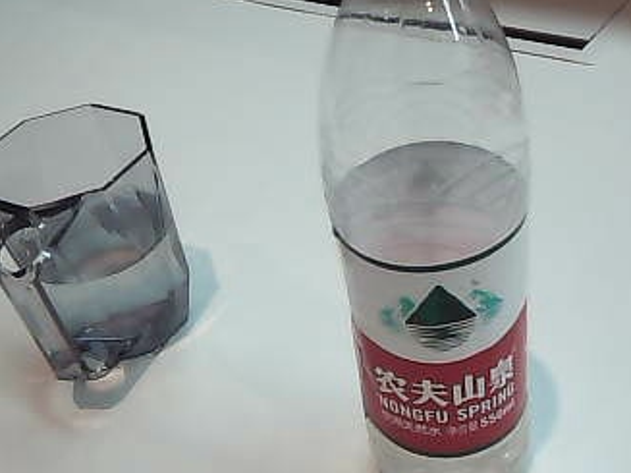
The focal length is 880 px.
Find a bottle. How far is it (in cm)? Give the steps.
Position in the image: (431, 213)
Edge pixels: (325, 190), (529, 178)
Size in the image = sqrt((529 - 325)^2 + (190 - 178)^2) = 204 px
Real size: about 5.8 cm
Depth = focal length * real size / size in the image = 880 * 5.8 / 204 = 25.0 cm
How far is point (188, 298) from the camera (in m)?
0.45
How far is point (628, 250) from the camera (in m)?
0.44
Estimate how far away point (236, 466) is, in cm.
37.6
